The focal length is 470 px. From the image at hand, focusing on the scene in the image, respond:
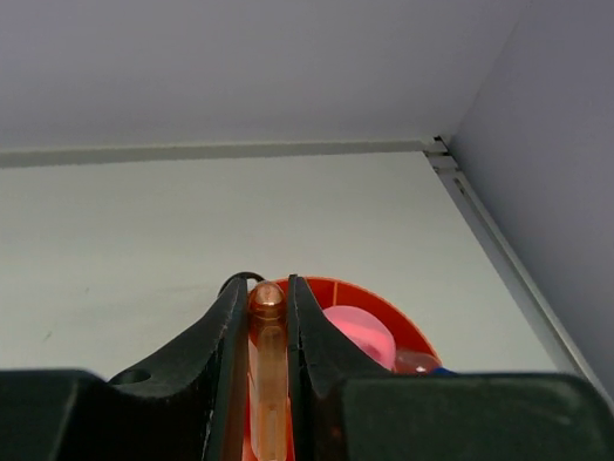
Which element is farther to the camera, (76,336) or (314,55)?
(314,55)

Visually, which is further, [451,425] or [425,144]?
[425,144]

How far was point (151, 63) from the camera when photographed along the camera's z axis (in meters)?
0.415

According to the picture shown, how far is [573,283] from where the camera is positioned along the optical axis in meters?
0.463

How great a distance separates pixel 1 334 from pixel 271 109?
32.6 centimetres

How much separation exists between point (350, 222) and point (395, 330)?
0.600ft

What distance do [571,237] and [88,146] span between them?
48.9cm

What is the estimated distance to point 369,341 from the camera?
0.656 feet

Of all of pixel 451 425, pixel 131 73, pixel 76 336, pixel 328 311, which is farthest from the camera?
pixel 131 73

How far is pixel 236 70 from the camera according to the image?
0.448 metres

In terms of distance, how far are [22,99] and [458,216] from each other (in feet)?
1.460

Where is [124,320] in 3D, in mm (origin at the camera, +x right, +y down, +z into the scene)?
(-138, 68, 344)

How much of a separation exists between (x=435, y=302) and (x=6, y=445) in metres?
0.420

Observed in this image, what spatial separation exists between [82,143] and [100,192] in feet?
0.252

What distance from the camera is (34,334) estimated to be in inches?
12.66

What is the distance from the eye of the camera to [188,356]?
0.280 feet

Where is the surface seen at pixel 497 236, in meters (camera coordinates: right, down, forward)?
(0.211, 0.006, 0.522)

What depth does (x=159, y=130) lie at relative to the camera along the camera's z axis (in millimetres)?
473

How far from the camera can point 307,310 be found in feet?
0.371

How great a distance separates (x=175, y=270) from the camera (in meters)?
0.383

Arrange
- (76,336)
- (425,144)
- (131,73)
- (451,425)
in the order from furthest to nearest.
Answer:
(425,144) → (131,73) → (76,336) → (451,425)

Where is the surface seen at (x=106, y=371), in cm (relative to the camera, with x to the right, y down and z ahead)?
(-14.1, 9.9, 31.8)

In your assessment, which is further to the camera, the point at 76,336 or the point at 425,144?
the point at 425,144
